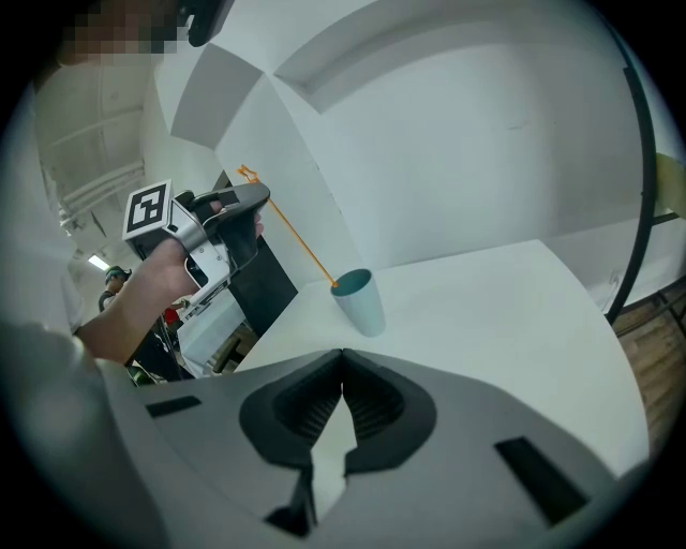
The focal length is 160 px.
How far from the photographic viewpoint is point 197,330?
89.0 cm

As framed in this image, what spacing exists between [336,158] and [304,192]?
0.139 m

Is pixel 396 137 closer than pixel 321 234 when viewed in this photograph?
Yes

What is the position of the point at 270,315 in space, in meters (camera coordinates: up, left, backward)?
(-0.245, 0.417, -0.865)

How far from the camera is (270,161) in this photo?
43.1cm

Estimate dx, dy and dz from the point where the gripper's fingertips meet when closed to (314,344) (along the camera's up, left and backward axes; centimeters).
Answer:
(-11.3, 6.0, -24.7)

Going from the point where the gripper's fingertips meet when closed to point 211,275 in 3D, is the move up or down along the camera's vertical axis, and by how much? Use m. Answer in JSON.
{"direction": "up", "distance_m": 0.051}

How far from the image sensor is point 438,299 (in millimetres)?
302

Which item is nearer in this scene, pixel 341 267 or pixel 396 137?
pixel 396 137

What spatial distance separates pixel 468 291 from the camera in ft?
0.914

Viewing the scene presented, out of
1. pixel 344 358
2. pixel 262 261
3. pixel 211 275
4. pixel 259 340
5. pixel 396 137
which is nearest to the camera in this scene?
pixel 344 358

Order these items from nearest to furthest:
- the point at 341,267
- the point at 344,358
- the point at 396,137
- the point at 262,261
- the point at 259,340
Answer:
1. the point at 344,358
2. the point at 396,137
3. the point at 259,340
4. the point at 341,267
5. the point at 262,261

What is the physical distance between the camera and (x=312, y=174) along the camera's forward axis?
1.354ft

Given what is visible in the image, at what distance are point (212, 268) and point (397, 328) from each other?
0.308 m

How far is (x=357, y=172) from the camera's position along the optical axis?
377 millimetres

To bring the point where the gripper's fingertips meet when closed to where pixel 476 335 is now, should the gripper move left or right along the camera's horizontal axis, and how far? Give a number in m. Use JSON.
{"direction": "right", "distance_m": 0.217}

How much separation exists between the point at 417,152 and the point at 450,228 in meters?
0.205

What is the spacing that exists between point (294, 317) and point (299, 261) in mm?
243

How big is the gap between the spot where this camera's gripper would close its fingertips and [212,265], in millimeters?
158

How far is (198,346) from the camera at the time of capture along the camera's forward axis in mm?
782

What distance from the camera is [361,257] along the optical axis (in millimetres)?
515

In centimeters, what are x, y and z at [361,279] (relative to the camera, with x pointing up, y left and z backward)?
(-1.2, -3.5, -30.9)

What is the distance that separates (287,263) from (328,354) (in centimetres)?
63.1

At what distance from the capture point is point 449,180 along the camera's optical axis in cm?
30.7

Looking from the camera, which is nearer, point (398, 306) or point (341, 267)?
point (398, 306)

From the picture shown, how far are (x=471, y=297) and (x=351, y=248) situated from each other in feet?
1.155

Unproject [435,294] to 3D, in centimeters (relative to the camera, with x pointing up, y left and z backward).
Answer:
(-4.6, -19.7, -31.8)
